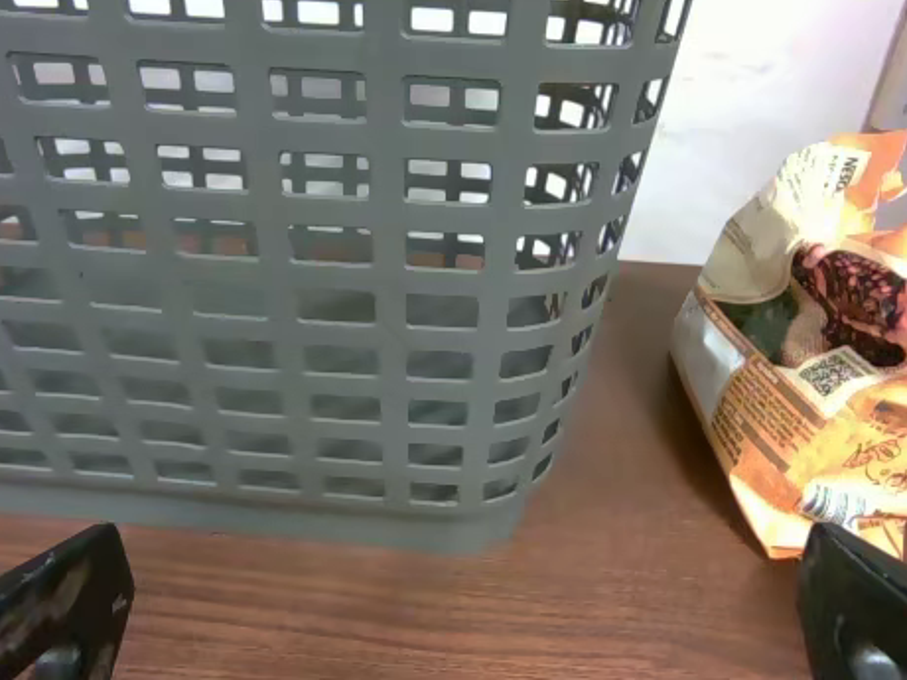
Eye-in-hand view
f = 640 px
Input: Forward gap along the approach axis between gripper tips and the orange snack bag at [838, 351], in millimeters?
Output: About 191 mm, forward only.
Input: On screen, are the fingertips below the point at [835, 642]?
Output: No.
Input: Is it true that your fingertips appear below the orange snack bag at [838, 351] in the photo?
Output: Yes.
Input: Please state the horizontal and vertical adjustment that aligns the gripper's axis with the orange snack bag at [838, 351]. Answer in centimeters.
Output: You'd move 16.8 cm to the right and 6.3 cm down.
